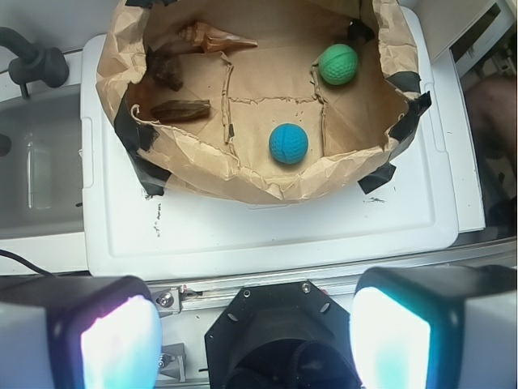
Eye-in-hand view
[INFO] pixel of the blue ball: (288, 143)
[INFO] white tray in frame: yep
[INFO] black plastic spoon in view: nope
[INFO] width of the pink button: not visible
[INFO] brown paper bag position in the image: (242, 182)
